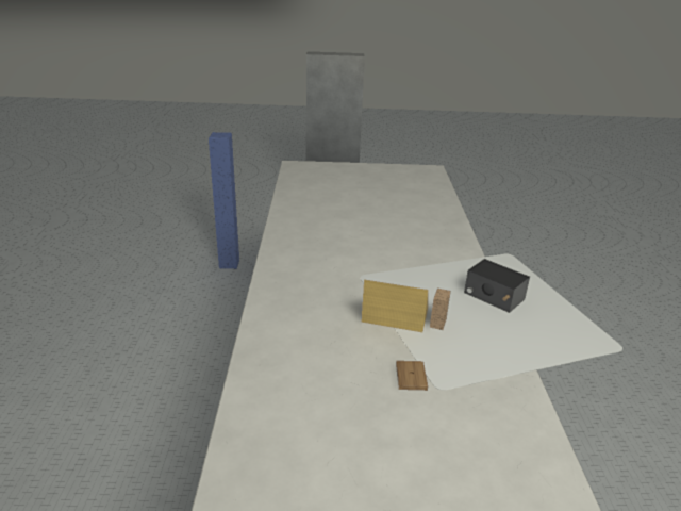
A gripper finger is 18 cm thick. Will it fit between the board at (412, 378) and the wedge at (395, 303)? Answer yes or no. No.
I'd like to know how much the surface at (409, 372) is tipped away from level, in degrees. 1 degree.
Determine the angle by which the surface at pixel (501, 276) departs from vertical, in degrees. 90 degrees.
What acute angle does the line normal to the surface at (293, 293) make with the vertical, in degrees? 0 degrees.
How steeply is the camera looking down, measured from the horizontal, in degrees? 29 degrees.
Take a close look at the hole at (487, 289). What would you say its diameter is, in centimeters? 3 cm.
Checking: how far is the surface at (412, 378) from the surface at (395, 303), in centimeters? 17 cm.
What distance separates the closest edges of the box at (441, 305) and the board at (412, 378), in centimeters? 12 cm.
